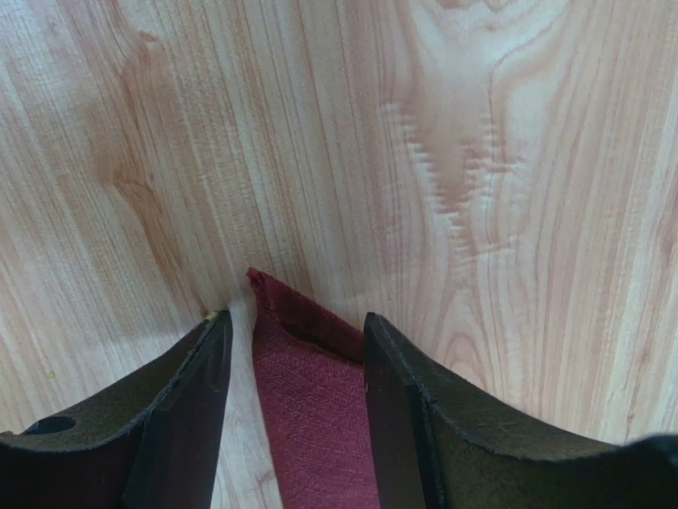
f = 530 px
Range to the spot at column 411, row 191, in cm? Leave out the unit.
15.2

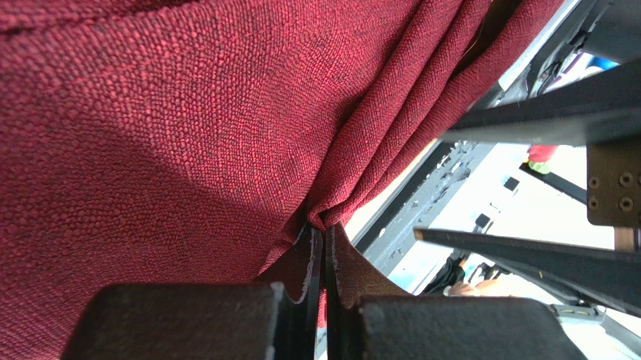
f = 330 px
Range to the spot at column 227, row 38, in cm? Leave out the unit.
6.6

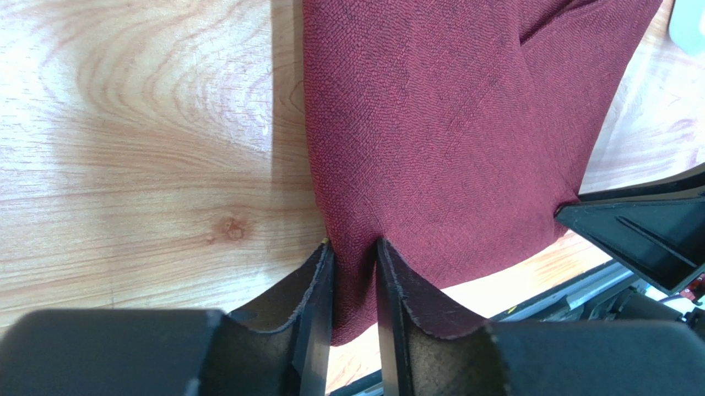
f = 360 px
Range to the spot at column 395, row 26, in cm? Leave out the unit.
13.6

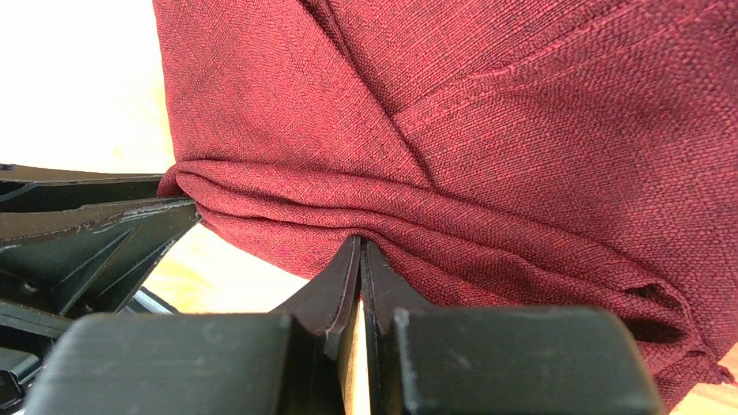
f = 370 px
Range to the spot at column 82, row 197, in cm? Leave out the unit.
17.8

